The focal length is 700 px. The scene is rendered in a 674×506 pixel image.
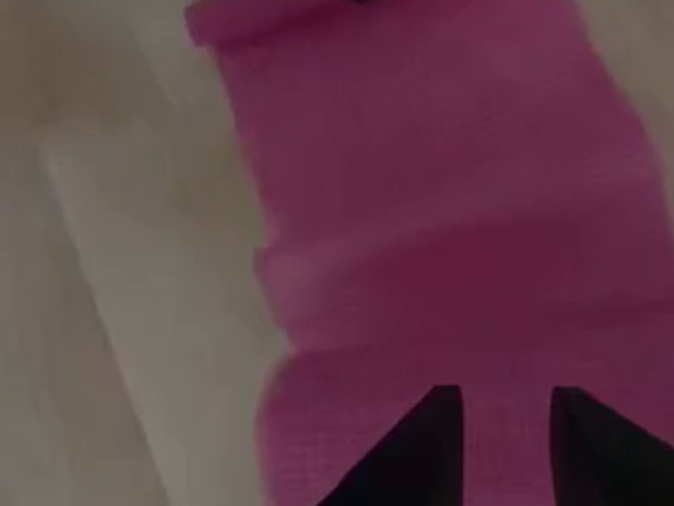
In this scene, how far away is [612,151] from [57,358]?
16.7 cm

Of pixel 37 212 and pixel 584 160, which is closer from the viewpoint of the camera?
pixel 584 160

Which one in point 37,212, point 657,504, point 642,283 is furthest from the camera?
point 37,212

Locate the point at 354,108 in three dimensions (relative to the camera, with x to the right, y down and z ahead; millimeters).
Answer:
(6, -40, 200)

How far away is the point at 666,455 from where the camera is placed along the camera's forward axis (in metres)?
0.07

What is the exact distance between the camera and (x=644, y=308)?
0.16 metres

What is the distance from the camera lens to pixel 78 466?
0.668 ft

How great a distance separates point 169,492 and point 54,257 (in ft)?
0.27

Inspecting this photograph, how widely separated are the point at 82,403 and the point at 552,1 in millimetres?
173

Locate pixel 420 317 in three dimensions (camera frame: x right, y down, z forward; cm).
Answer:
(2.1, 1.6, 17.0)

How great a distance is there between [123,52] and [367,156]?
95 mm

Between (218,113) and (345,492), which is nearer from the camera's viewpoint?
(345,492)

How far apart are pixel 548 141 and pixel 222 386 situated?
109mm

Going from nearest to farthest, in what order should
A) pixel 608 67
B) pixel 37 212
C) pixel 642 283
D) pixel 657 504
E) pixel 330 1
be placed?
1. pixel 657 504
2. pixel 642 283
3. pixel 608 67
4. pixel 330 1
5. pixel 37 212

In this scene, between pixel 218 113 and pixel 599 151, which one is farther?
pixel 218 113

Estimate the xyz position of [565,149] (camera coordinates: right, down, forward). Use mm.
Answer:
(59, -27, 175)

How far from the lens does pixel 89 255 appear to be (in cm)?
22.2

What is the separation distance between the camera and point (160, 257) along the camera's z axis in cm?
21.2

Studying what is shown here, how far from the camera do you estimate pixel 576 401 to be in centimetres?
9.3

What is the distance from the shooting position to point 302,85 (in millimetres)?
208

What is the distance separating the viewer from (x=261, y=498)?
18.2cm

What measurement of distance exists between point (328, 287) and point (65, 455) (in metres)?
0.09

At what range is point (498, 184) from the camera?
176 mm
